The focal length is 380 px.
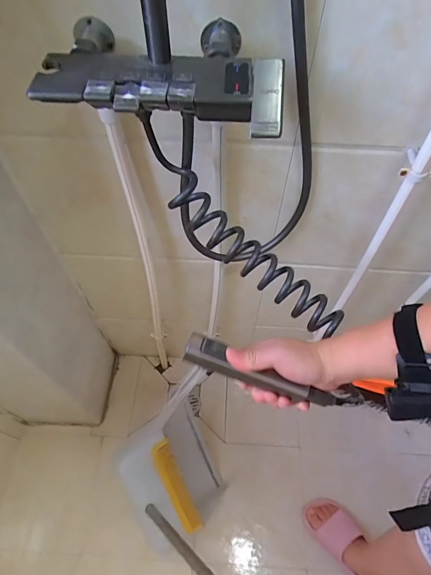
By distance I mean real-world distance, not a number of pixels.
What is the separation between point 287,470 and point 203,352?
928 millimetres

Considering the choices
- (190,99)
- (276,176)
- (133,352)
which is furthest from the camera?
(133,352)

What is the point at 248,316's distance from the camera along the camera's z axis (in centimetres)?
106.9

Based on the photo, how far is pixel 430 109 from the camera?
0.478m

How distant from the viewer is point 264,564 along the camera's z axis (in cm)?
101.2

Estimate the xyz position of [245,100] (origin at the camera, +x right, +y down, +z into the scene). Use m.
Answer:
(0.029, -0.181, 0.368)

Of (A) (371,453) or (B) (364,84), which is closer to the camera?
(B) (364,84)

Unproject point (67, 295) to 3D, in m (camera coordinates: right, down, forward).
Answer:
(-0.345, 0.019, 0.889)

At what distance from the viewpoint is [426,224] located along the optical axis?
0.692 meters

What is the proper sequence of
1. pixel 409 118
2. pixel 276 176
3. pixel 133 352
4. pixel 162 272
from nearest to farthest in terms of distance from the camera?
pixel 409 118 → pixel 276 176 → pixel 162 272 → pixel 133 352

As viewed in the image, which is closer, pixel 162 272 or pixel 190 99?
pixel 190 99

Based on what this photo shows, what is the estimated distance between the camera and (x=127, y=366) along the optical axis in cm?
129.0

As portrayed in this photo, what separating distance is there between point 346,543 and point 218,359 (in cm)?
90.7

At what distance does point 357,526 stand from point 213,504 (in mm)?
392

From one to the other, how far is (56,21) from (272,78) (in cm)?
25.9

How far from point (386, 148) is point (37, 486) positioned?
4.030ft

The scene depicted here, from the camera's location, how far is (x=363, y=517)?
1080mm

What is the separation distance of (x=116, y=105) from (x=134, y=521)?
104.7 centimetres

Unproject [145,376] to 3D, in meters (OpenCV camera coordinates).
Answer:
(-0.236, 0.301, 1.281)

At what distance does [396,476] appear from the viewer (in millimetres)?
1122

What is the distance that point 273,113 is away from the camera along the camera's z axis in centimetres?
39.9

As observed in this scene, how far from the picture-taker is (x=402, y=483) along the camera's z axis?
111.1cm

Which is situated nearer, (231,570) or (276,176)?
(276,176)
